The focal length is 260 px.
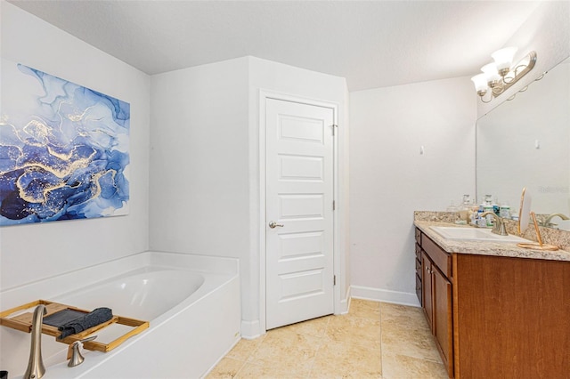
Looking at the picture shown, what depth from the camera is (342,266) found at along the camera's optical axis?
2559 millimetres

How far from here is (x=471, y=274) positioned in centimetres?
144

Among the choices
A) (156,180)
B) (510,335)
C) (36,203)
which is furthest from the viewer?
(156,180)

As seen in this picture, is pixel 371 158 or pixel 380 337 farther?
pixel 371 158

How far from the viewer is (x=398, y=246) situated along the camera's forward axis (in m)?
2.81

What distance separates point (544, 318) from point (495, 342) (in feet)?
0.87

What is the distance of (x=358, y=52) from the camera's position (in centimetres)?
212

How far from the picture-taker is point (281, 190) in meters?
2.31

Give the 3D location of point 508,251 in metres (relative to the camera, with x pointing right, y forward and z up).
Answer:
(1.20, 1.37, -0.33)

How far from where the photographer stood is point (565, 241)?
139 cm

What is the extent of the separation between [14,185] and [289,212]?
1.86m

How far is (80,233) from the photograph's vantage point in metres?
1.93

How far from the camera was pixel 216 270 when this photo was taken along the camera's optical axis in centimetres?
226

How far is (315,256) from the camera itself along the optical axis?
2441 millimetres

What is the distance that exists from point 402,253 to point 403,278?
0.28m

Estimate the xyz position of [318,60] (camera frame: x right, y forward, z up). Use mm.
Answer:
(294, 2252, 1132)

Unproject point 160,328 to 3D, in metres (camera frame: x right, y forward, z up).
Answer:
(-0.67, 1.38, -0.75)

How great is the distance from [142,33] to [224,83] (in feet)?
2.21

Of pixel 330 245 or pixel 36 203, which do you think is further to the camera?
pixel 330 245

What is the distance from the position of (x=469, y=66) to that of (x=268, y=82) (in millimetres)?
1877

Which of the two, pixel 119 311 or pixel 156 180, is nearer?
pixel 119 311

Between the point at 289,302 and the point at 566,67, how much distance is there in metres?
2.44

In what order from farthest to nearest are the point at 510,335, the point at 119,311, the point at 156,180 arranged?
the point at 156,180 > the point at 119,311 > the point at 510,335
